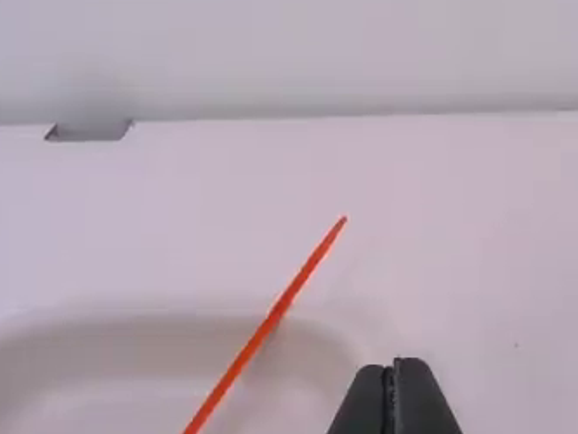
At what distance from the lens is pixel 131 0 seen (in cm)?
55.9

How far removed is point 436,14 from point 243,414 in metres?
0.352

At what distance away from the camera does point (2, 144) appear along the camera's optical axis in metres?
0.587

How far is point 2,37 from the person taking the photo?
1.941 feet

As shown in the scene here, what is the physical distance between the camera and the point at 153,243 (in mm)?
459

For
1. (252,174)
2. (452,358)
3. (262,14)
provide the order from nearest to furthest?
(452,358) < (252,174) < (262,14)

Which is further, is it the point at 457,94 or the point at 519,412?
the point at 457,94

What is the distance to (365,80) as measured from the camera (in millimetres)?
574

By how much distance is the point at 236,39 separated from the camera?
567mm

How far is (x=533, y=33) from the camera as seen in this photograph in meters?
0.533

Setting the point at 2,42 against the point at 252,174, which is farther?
the point at 2,42

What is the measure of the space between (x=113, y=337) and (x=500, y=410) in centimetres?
19.1

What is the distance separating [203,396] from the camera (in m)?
0.350

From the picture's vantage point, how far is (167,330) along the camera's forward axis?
1.155ft

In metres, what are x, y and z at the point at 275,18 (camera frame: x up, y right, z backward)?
(0.163, -0.011, -0.552)

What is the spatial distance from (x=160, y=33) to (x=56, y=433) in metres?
0.339

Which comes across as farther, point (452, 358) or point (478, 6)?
point (478, 6)

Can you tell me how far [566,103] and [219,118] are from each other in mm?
305

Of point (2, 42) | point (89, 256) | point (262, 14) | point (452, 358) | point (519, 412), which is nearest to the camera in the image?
point (519, 412)

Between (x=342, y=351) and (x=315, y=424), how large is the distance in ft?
0.122

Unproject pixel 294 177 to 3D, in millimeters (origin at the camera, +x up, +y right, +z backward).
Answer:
(29, 5, -507)

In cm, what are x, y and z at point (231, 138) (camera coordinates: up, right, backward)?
(6.5, -4.5, -56.6)

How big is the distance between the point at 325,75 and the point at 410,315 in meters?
0.264
